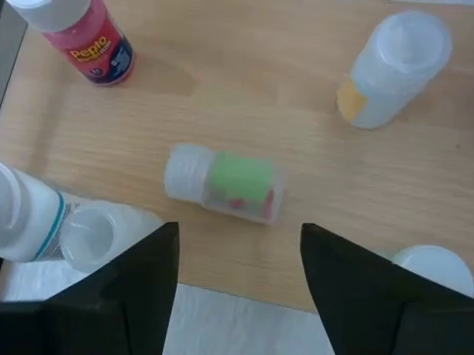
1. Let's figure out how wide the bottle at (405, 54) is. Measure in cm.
3.3
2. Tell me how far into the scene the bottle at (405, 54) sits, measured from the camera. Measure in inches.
5.4
